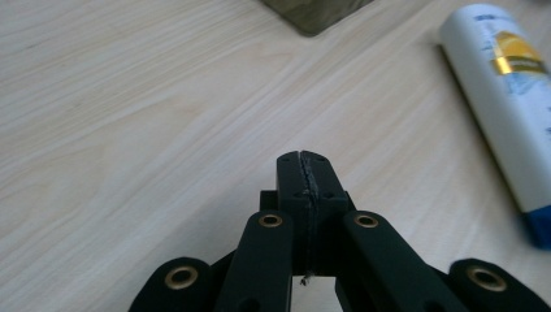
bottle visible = Yes
